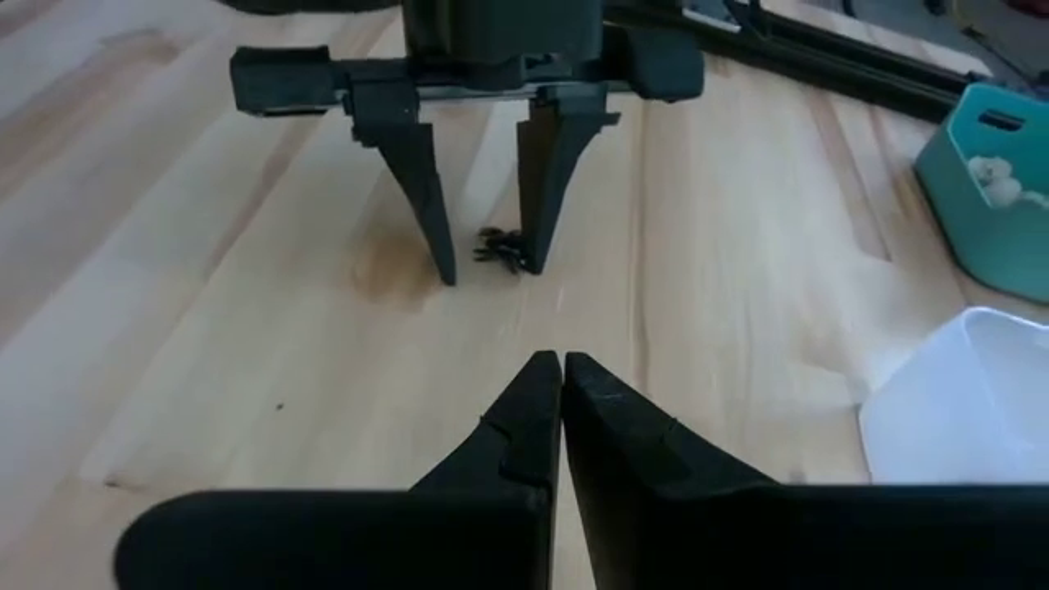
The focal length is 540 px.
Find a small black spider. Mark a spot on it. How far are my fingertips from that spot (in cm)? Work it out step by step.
Where the fingertips would meet: pixel (571, 386), depth ≈ 10.9 cm
Small black spider: pixel (500, 245), depth ≈ 26.0 cm
Forward = object depth − fingertip depth = 26.0 − 10.9 = 15.1 cm
Right of the fingertips ≈ -2.0 cm
Down from the fingertips ≈ -4.3 cm
Distance = √(forward² + right² + down²) = √(15.1² + (-2.0)² + (-4.3)²) = 15.8 cm
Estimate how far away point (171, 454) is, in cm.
17.6
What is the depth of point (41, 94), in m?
0.257
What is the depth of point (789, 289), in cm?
29.1
